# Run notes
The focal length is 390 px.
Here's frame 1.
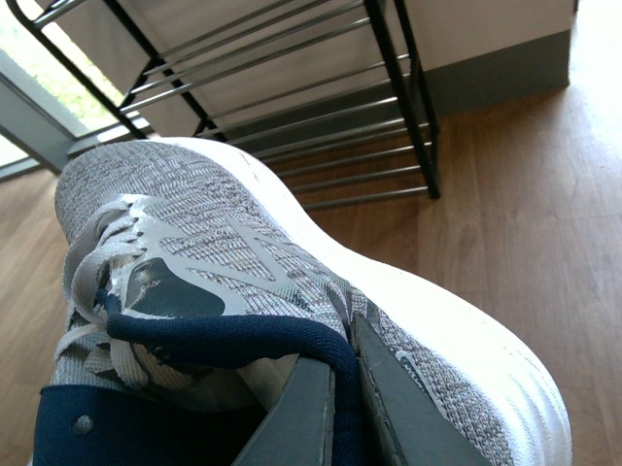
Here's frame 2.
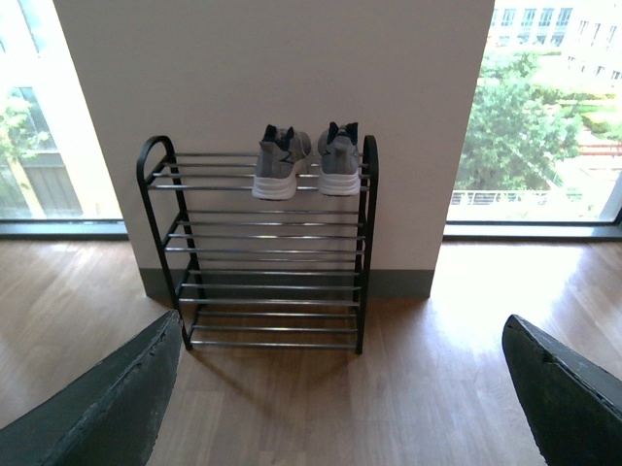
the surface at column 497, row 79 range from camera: 131 centimeters.
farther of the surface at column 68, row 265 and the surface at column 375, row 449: The surface at column 68, row 265.
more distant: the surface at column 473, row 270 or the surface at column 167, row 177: The surface at column 473, row 270.
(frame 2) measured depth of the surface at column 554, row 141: 145 centimeters.
